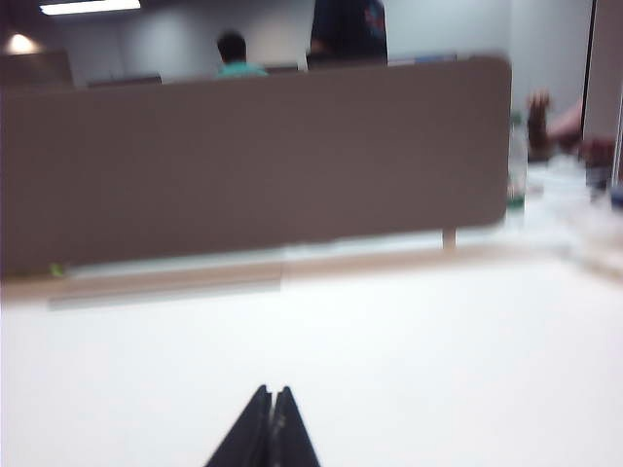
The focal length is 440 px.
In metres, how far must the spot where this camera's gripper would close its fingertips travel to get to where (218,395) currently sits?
0.41

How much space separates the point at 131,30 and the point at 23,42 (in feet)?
3.04

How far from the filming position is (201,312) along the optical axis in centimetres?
66.1

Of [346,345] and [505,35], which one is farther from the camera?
[505,35]

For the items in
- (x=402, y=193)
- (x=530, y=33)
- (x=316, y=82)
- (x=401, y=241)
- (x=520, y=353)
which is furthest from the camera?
(x=530, y=33)

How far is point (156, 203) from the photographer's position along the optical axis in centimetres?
77.0

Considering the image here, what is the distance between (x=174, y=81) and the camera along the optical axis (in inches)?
28.22

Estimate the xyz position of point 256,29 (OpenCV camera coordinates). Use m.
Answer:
(-0.511, -1.707, 3.747)

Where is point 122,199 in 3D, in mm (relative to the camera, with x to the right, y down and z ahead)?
(-336, -55, 765)

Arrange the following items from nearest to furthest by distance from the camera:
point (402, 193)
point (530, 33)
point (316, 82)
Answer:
point (316, 82) → point (402, 193) → point (530, 33)

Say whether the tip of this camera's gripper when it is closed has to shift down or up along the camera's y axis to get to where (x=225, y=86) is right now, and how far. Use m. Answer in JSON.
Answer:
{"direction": "up", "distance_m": 0.274}

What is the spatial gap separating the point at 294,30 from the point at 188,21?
0.89m

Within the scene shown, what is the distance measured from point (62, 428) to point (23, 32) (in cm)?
438.4

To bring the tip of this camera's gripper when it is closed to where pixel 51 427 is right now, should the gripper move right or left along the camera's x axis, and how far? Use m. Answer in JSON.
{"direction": "left", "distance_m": 0.253}

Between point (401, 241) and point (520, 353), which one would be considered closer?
point (520, 353)

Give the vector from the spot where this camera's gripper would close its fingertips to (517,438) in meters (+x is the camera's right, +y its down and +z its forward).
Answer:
(0.178, 0.138, 0.281)

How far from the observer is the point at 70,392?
1.616 ft

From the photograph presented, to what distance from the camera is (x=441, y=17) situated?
3.45 metres

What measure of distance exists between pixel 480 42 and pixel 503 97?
10.420ft

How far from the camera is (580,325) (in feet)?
1.79

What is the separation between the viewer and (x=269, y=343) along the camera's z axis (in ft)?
1.83

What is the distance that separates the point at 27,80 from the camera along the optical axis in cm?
366.6

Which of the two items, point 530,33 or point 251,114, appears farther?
point 530,33

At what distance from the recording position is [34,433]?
430mm

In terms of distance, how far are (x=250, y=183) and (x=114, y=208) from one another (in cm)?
24.0

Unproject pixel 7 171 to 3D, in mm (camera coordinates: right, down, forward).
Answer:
(-519, -101, 743)

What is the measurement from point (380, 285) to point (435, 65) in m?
0.37
